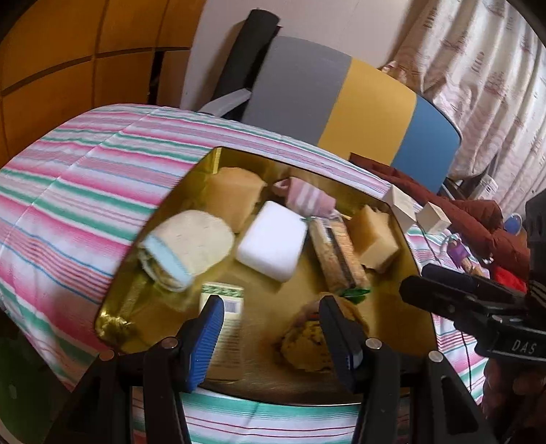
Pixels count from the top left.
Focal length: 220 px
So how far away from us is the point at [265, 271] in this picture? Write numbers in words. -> Twenty centimetres
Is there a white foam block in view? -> Yes
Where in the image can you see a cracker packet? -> [337, 255]
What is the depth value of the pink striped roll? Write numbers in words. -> Twenty-eight centimetres
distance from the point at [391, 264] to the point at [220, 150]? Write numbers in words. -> Twenty-eight centimetres
